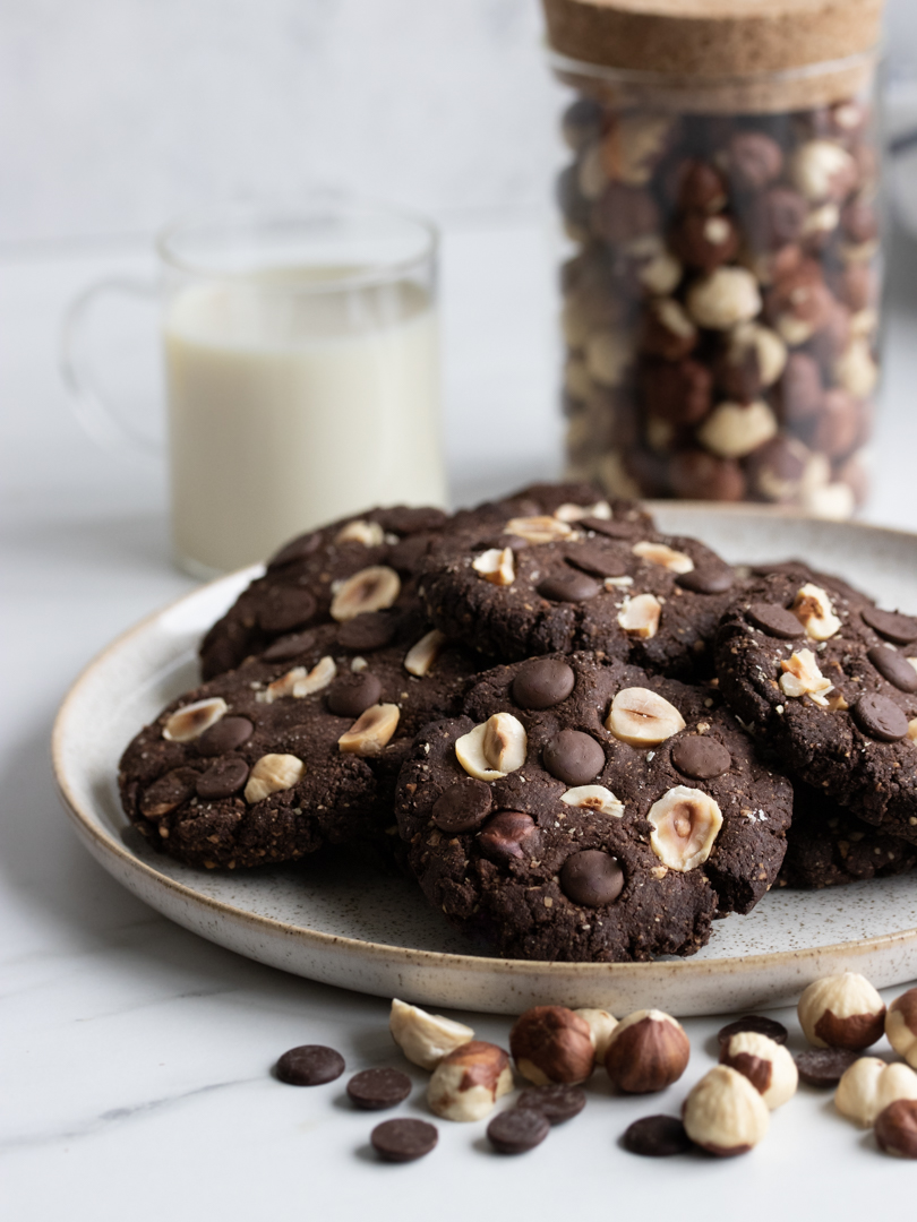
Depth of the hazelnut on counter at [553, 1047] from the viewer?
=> The hazelnut on counter at [553, 1047] sits about 39.8cm away.
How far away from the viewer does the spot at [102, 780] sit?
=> The depth is 48.7cm.
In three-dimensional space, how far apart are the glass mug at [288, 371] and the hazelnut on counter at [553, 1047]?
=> Estimated: 25.0cm.
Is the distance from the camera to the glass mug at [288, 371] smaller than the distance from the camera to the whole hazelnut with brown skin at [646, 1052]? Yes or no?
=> no
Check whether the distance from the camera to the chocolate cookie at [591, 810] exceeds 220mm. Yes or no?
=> yes
